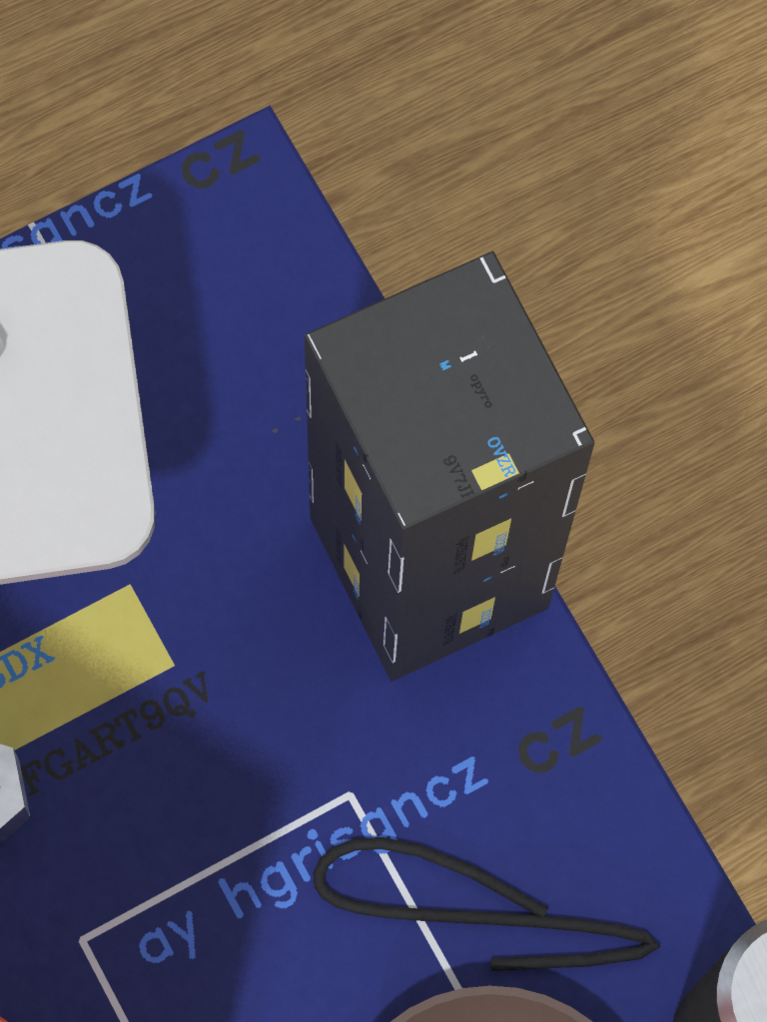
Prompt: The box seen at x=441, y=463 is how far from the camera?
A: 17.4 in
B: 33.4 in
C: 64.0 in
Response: B: 33.4 in

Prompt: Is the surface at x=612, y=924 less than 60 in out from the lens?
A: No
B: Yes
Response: B: Yes

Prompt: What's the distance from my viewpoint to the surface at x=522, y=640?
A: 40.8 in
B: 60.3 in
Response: A: 40.8 in

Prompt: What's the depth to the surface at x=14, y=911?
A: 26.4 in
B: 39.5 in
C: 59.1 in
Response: B: 39.5 in

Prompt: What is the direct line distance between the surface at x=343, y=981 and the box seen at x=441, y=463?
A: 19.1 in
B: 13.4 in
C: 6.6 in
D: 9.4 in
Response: D: 9.4 in

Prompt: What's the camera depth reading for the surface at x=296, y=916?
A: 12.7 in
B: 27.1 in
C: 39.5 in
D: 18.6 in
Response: C: 39.5 in

